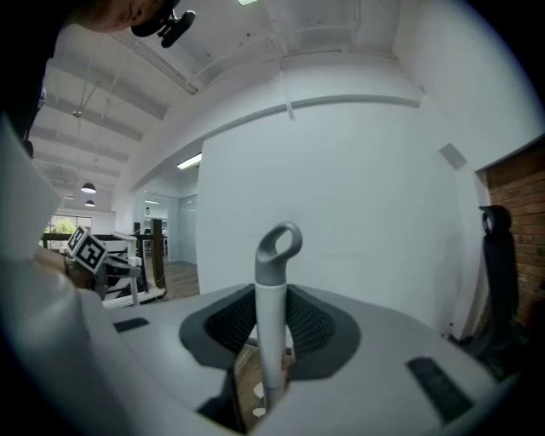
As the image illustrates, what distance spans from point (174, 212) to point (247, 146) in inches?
183.49

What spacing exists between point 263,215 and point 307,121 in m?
0.831

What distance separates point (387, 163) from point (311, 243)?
0.766 m

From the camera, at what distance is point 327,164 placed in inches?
31.67

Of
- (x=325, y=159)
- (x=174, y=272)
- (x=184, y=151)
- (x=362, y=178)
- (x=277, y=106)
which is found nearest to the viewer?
(x=362, y=178)

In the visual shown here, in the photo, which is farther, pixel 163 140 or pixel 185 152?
pixel 163 140

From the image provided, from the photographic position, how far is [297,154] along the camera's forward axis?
877mm

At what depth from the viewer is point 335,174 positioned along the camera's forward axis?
2.570 feet

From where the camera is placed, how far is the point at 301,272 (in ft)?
2.676

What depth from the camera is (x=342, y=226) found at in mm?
752

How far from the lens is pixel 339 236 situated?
0.755 m

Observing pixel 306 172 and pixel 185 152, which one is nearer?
pixel 306 172

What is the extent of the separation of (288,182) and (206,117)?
1.398 m

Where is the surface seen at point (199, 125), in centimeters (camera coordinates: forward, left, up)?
(124.7, 91.0, 115.4)

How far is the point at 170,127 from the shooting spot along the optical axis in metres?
1.574

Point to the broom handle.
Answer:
(273, 289)

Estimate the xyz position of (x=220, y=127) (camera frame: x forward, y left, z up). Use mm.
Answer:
(1110, 554, 954)

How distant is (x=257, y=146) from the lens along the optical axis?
0.995 metres
